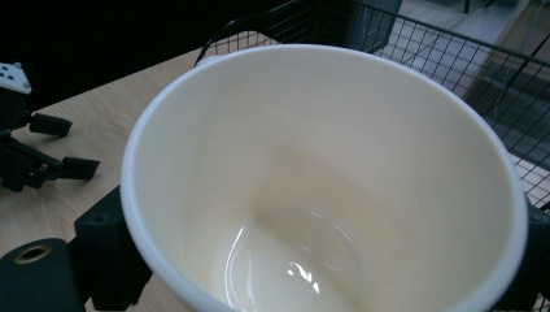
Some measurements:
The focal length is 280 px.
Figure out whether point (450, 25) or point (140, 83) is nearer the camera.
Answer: point (140, 83)
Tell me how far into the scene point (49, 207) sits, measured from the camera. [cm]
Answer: 30.5
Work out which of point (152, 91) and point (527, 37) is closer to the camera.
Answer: point (152, 91)
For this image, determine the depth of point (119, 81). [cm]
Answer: 47.1
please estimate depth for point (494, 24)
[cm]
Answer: 220.6
